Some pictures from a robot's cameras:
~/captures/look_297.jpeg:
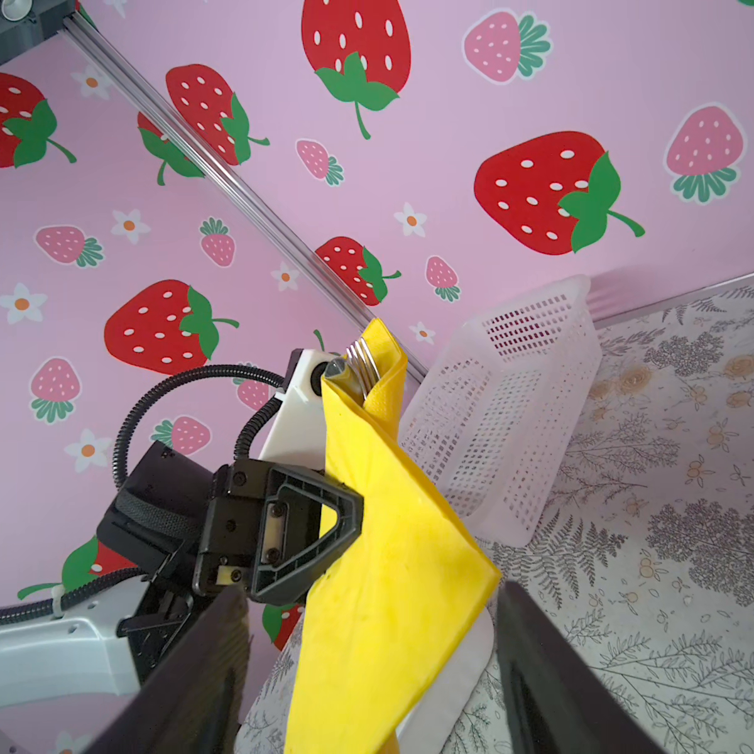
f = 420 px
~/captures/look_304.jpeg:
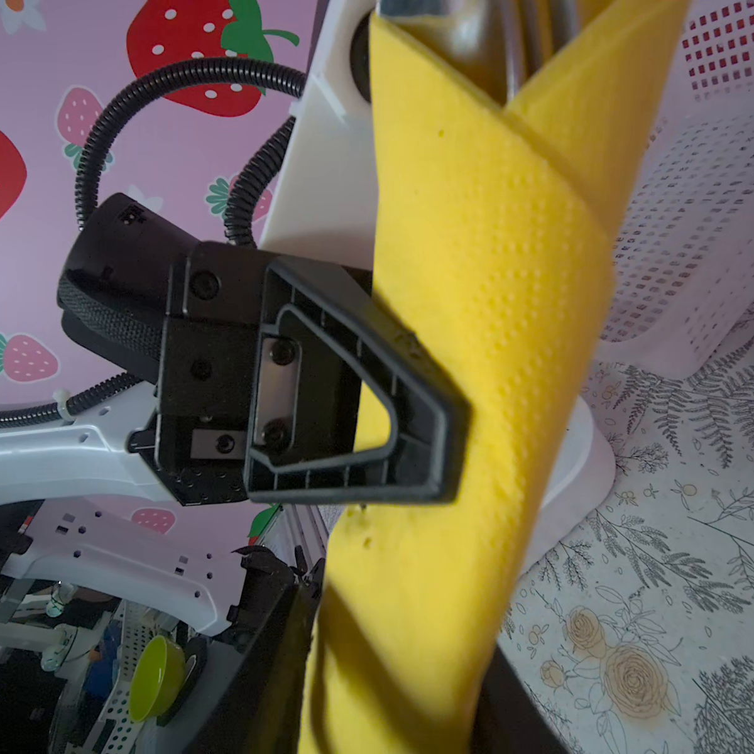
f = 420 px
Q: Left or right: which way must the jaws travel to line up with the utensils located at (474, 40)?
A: Right
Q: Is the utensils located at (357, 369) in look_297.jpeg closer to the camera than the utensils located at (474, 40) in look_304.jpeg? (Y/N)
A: N
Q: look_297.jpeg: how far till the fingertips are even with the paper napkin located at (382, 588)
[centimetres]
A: About 4 cm
